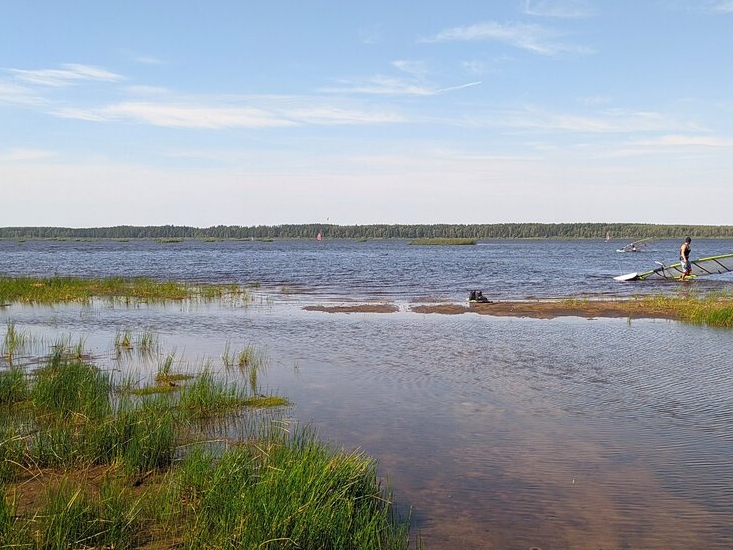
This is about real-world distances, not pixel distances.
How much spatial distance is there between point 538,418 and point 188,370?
6.56 meters

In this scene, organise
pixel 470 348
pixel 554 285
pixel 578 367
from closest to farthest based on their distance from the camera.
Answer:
1. pixel 578 367
2. pixel 470 348
3. pixel 554 285

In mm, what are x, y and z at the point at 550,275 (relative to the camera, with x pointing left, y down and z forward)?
(-11783, 44, 45890)

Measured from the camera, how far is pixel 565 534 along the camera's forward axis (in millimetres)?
6157

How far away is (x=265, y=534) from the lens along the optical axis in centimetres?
525

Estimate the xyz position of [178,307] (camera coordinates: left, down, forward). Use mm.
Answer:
(6549, 1144, 25940)

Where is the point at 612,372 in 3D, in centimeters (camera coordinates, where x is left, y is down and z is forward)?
(-462, 184, 1341)

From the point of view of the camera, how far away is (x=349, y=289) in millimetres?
35148

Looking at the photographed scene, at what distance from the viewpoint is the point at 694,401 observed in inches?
431

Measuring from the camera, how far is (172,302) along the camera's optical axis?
90.9 feet

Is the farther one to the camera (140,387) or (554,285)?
(554,285)

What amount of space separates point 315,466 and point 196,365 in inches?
322

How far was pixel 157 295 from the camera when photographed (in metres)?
29.2

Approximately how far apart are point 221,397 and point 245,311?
14295mm

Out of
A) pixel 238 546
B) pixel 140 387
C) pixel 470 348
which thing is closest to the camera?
pixel 238 546

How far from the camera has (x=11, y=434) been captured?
7.91 m

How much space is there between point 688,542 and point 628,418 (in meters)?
4.12

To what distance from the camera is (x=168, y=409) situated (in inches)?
362

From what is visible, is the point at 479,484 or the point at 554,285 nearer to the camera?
the point at 479,484

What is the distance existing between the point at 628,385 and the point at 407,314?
11.8 meters

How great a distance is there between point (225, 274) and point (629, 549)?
44184 millimetres

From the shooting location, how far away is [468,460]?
26.9 ft

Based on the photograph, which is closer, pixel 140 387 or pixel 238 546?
pixel 238 546
